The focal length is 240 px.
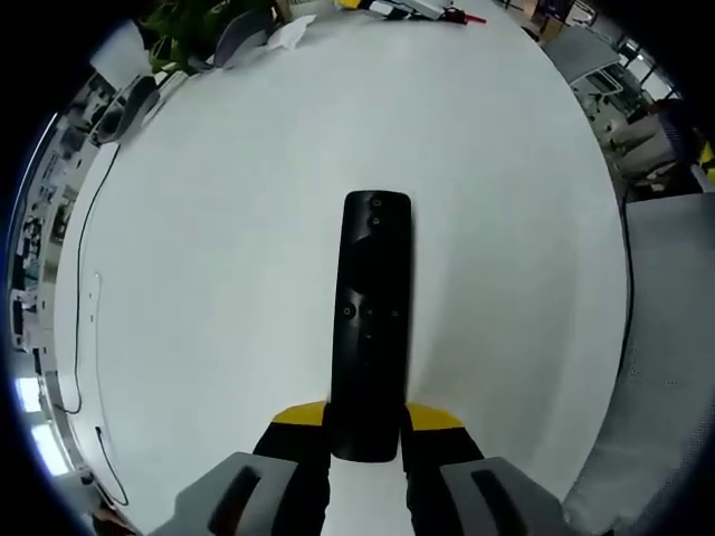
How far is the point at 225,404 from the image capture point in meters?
0.126

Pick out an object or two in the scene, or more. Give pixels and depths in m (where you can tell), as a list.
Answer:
- black cable (78, 335)
- white round table (223, 257): 0.139 m
- long black remote control (373, 318): 0.110 m

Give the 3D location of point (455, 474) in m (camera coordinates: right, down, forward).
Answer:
(0.024, 0.052, 0.047)

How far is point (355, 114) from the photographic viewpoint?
14.9cm

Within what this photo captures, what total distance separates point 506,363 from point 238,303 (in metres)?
0.172

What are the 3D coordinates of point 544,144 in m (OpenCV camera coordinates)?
(0.159, -0.129, 0.140)

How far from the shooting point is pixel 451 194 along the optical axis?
0.447 ft

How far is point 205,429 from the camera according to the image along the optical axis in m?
0.124

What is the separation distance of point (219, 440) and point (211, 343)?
0.078 metres

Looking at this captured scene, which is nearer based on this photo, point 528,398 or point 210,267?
point 528,398

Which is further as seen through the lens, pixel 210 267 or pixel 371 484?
pixel 210 267

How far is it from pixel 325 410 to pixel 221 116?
277 millimetres

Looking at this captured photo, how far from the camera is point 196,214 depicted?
0.145 metres

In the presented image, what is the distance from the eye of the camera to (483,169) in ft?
0.453

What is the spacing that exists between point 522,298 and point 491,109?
168 millimetres

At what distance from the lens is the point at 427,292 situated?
0.425 ft

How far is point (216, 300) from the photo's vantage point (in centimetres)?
13.5
